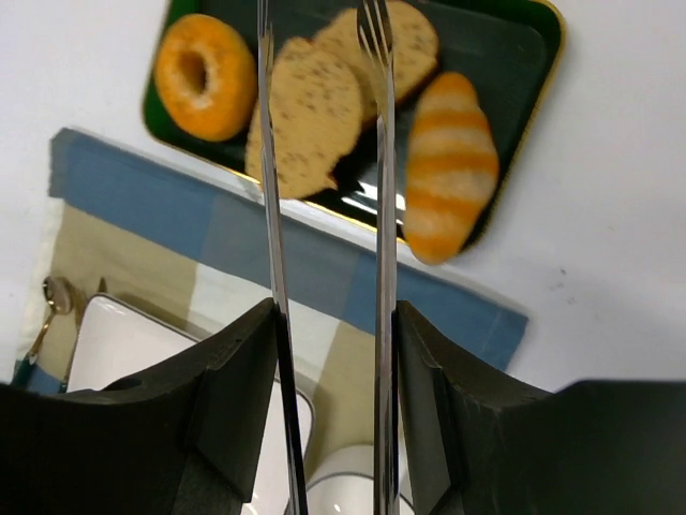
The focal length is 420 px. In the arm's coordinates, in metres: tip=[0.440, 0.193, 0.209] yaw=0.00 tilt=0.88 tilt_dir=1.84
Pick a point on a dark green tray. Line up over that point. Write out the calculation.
Dark green tray: pixel (506, 43)
Where the gripper would land: (418, 271)
Gap right in the picture ≈ 0.061 m
Gap up in the picture ≈ 0.163 m
Picture right, in the arm's axes = (cos(yaw), sin(yaw)) = (cos(0.00), sin(0.00)) = (1.000, 0.000)
Picture up, in the arm's axes = (-sin(yaw), cos(yaw)) = (0.000, 1.000)
Move = gap right · picture right + gap up · picture up = 0.061 · (1.000, 0.000) + 0.163 · (0.000, 1.000) = (0.061, 0.163) m
New position = tip + move = (0.440, 0.193) + (0.061, 0.163) = (0.501, 0.356) m
Length of the move = √(0.061² + 0.163²) = 0.174 m
Lined up to begin with (within 0.02 m)? 0.174 ≥ 0.02, so no
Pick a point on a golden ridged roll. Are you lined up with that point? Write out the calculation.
Golden ridged roll: pixel (451, 166)
Where the gripper would land: (418, 271)
Gap right in the picture ≈ 0.027 m
Gap up in the picture ≈ 0.071 m
Picture right, in the arm's axes = (cos(yaw), sin(yaw)) = (cos(0.00), sin(0.00)) = (1.000, 0.000)
Picture up, in the arm's axes = (-sin(yaw), cos(yaw)) = (0.000, 1.000)
Move = gap right · picture right + gap up · picture up = 0.027 · (1.000, 0.000) + 0.071 · (0.000, 1.000) = (0.027, 0.071) m
New position = tip + move = (0.440, 0.193) + (0.027, 0.071) = (0.467, 0.264) m
Length of the move = √(0.027² + 0.071²) = 0.076 m
Lined up (within 0.02 m)? 0.076 ≥ 0.02, so no
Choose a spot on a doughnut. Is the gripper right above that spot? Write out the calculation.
Doughnut: pixel (206, 75)
Where the gripper would land: (418, 271)
Gap right in the picture ≈ -0.172 m
Gap up in the picture ≈ 0.159 m
Picture right, in the arm's axes = (cos(yaw), sin(yaw)) = (cos(0.00), sin(0.00)) = (1.000, 0.000)
Picture up, in the arm's axes = (-sin(yaw), cos(yaw)) = (0.000, 1.000)
Move = gap right · picture right + gap up · picture up = -0.172 · (1.000, 0.000) + 0.159 · (0.000, 1.000) = (-0.172, 0.159) m
New position = tip + move = (0.440, 0.193) + (-0.172, 0.159) = (0.268, 0.352) m
Length of the move = √((-0.172)² + 0.159²) = 0.234 m
Lined up (within 0.02 m)? 0.234 ≥ 0.02, so no
